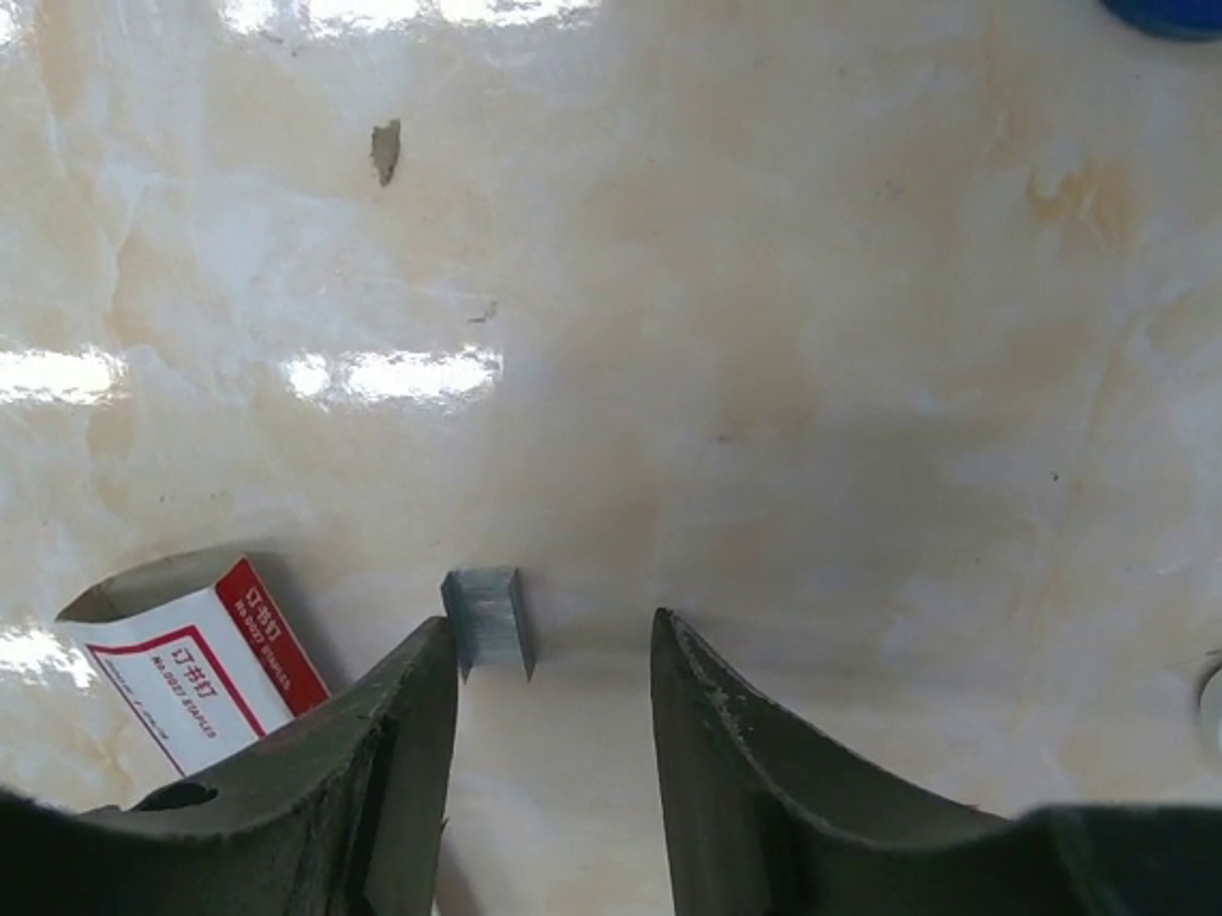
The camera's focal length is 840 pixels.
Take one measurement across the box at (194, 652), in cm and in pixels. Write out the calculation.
Actual size ~ 3.3 cm
Opposite edges: (123, 696), (275, 603)
Size in the image = sqrt((275 - 123)**2 + (696 - 603)**2) = 178 px
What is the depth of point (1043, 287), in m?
0.116
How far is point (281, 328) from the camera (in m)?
0.134
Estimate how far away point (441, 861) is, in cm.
18.7
